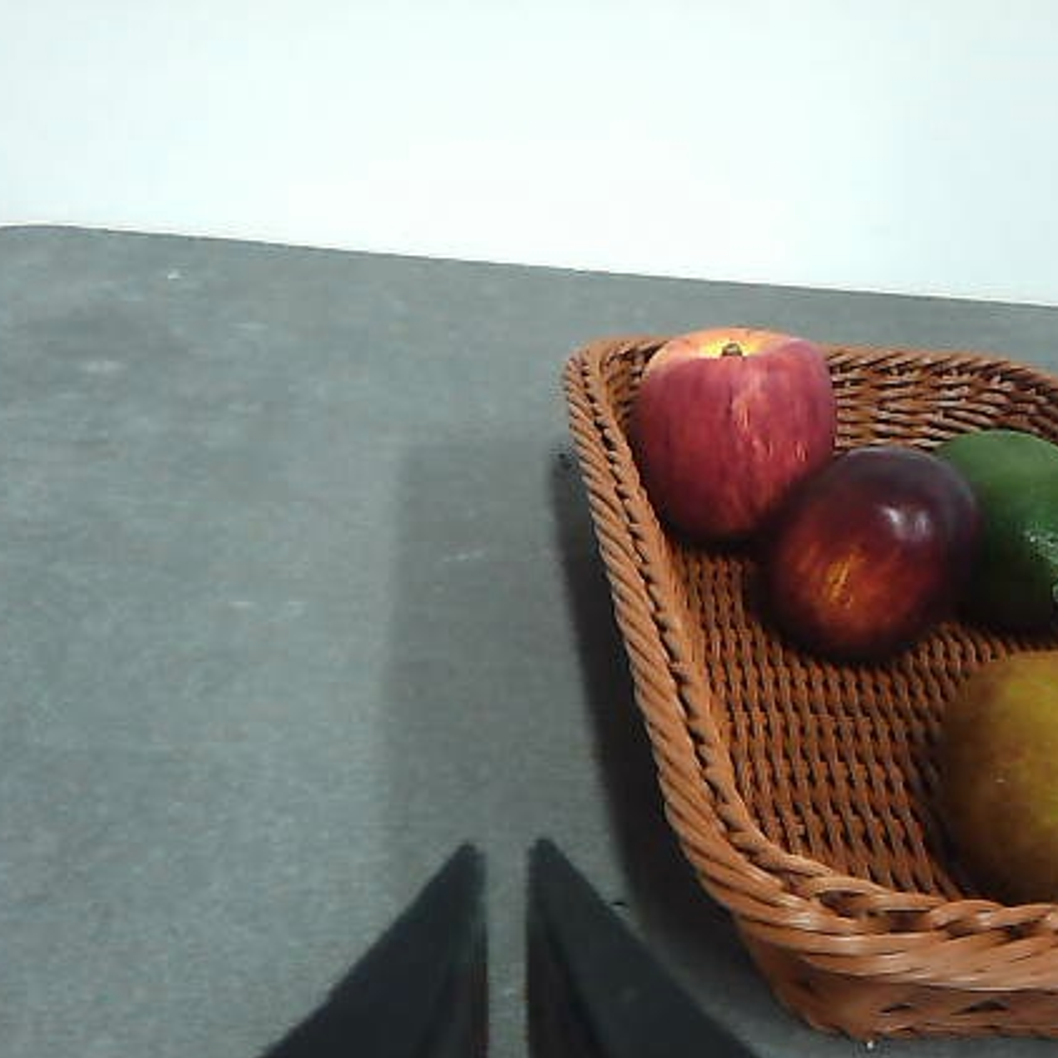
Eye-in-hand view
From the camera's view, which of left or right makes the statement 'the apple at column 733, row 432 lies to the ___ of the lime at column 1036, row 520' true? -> Left
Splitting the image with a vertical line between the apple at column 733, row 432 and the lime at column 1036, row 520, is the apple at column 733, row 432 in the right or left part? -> Left
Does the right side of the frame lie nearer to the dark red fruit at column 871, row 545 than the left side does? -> Yes
